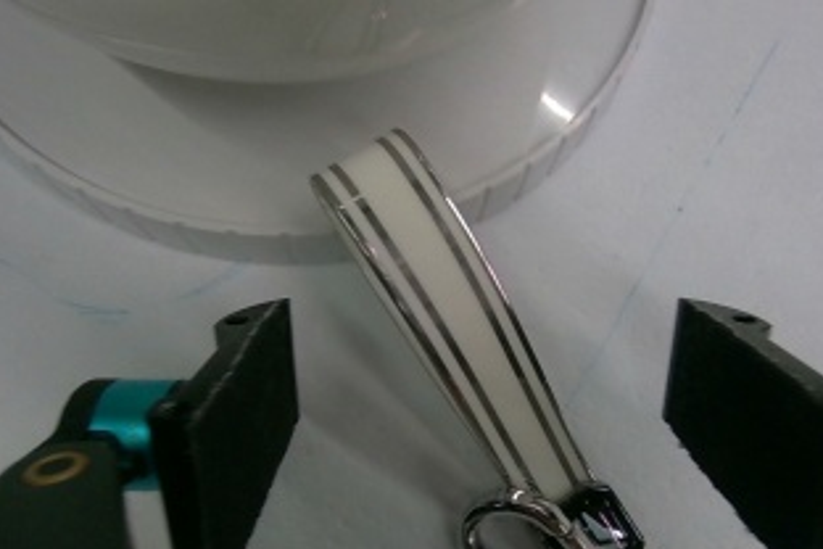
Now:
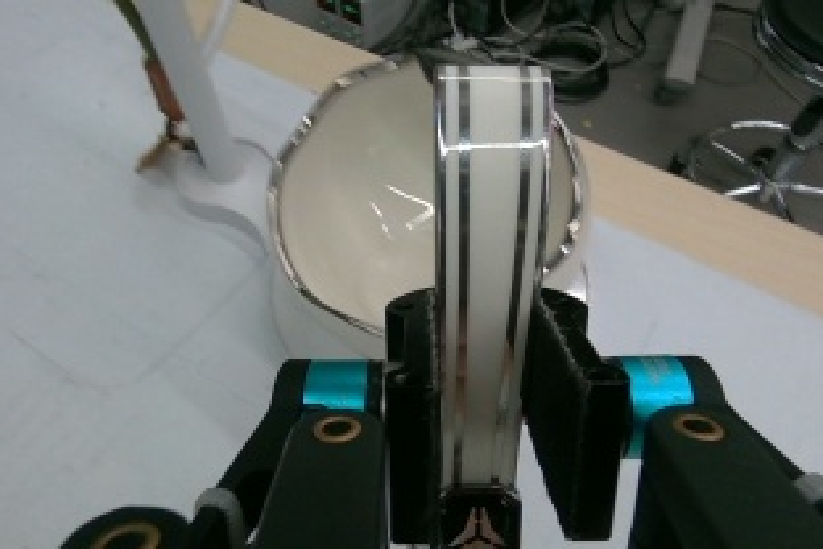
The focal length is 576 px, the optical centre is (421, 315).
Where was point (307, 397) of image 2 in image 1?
on the gripper
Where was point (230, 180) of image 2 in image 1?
out of view
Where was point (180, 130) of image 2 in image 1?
out of view
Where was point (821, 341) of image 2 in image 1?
out of view
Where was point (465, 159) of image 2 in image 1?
moved
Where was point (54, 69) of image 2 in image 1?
out of view
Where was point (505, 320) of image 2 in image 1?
moved
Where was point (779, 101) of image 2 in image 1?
out of view
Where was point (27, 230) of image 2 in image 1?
out of view
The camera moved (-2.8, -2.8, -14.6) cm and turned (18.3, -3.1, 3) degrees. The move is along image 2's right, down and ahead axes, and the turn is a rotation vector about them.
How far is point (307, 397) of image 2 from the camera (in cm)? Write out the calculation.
In image 1: it moves with the camera, so can't triangulate
Estimated depth ≈ 8.1 cm
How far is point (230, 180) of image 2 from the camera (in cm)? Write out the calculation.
In image 1: out of view, so can't triangulate
Estimated depth ≈ 33.8 cm
